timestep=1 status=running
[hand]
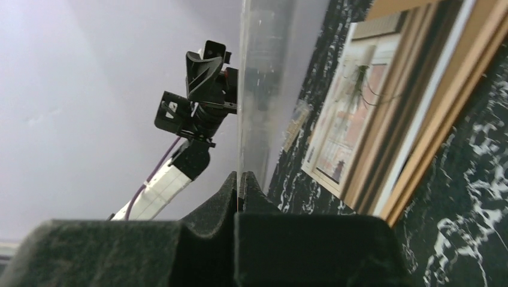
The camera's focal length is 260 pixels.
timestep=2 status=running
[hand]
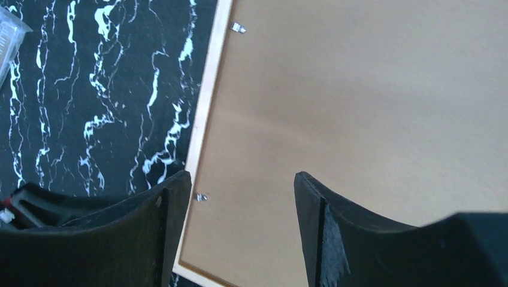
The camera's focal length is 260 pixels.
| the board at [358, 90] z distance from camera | 250mm |
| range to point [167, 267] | 107mm |
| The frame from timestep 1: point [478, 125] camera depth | 336mm |
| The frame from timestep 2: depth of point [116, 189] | 374mm |
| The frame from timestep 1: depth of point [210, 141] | 513mm |
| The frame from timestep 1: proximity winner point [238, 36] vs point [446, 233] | point [446, 233] |
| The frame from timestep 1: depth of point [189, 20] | 754mm |
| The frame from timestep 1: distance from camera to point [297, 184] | 726mm |
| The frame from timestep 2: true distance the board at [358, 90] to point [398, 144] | 66mm |
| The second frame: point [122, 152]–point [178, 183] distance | 276mm |
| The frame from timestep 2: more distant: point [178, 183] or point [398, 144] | point [398, 144] |
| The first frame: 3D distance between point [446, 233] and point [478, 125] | 148mm |
